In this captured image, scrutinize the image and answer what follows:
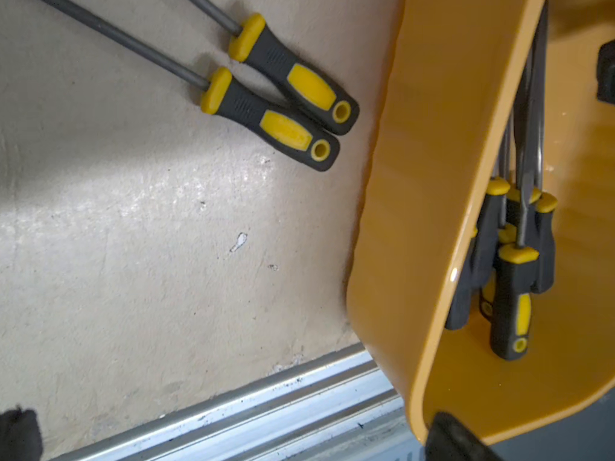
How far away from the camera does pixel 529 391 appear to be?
234 millimetres

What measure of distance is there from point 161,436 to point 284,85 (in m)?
0.170

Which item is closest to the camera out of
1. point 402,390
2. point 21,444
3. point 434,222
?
point 21,444

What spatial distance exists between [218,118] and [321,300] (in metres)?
0.108

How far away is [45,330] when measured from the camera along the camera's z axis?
0.151 meters

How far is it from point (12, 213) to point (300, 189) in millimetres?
116

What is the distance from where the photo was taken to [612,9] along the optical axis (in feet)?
0.737

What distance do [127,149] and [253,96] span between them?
50mm

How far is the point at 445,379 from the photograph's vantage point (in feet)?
0.732

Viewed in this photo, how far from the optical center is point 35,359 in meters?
0.154

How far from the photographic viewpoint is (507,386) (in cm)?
23.3

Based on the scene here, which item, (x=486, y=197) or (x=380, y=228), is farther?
(x=486, y=197)

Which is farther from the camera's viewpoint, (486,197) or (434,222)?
(486,197)

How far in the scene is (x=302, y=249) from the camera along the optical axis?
19.8 cm

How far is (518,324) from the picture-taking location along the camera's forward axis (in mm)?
237

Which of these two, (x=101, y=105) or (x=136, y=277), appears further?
(x=136, y=277)

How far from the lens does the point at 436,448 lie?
10.5 centimetres

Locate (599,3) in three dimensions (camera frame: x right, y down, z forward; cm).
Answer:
(13.8, -10.4, 21.9)

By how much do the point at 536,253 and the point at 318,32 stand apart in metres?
0.153

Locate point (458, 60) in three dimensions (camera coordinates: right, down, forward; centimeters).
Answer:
(4.8, -5.3, 14.2)

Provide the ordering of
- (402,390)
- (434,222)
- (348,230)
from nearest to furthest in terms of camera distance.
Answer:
1. (434,222)
2. (402,390)
3. (348,230)

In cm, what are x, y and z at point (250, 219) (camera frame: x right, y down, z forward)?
(-2.6, -0.5, 17.8)

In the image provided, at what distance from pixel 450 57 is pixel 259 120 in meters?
0.068
